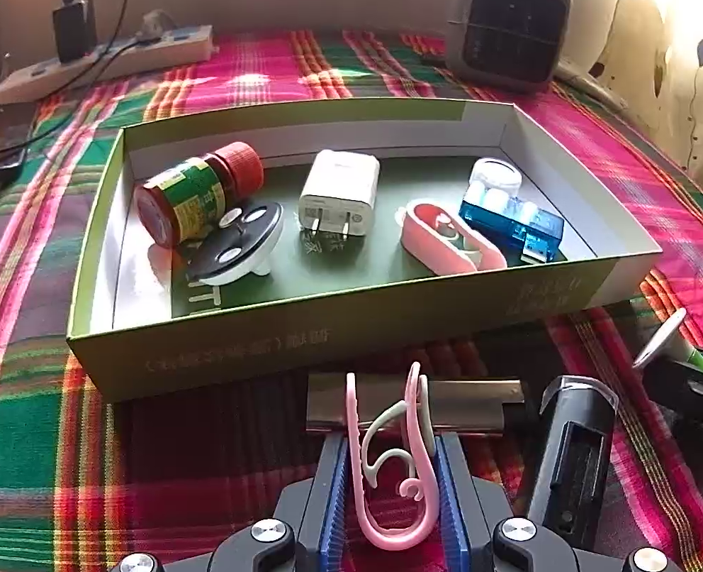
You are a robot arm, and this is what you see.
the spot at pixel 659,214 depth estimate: 265 millimetres
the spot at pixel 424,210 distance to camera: 193 millimetres
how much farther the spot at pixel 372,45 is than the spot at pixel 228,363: 326 millimetres
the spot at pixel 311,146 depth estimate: 244 millimetres
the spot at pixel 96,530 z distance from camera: 102 millimetres
